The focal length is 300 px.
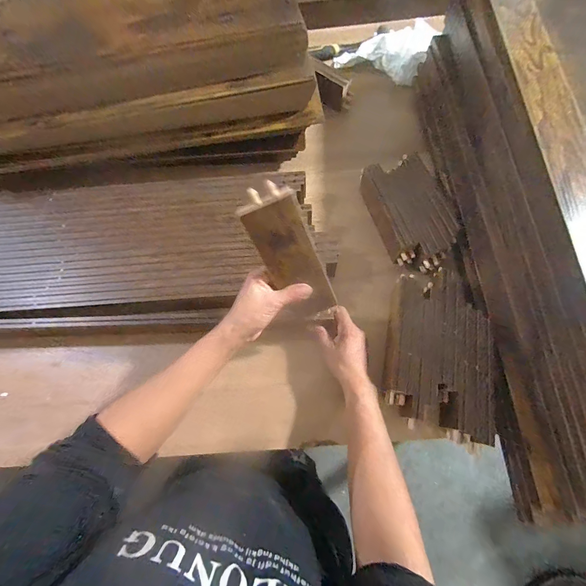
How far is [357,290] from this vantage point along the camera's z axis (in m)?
0.551

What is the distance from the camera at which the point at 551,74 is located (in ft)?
1.317

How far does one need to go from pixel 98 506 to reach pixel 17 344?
1.380ft

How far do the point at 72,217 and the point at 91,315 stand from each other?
196mm

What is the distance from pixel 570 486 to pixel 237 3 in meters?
0.813

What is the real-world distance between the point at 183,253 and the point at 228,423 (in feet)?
0.956

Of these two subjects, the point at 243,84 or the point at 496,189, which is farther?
the point at 243,84

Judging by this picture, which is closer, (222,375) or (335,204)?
(222,375)

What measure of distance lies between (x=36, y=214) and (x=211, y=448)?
0.526 m

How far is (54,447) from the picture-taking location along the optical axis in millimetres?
292

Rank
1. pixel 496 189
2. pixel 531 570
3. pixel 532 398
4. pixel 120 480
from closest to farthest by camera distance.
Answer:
pixel 120 480
pixel 532 398
pixel 496 189
pixel 531 570

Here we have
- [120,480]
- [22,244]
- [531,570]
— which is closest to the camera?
[120,480]

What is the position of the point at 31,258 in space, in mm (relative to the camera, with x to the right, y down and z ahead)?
(-454, -60, 515)

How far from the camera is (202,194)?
0.559 meters

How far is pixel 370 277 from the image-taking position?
55.3cm

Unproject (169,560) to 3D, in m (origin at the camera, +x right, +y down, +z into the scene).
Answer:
(-0.090, 0.195, 0.216)

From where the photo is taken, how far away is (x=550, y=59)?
410 mm

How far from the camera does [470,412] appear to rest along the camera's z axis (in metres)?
0.412

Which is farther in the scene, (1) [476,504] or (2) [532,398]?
(1) [476,504]

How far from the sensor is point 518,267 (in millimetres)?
419

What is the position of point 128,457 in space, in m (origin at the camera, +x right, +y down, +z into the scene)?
(-0.175, 0.176, 0.316)

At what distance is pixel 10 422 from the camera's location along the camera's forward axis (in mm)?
492

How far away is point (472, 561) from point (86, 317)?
1499 millimetres
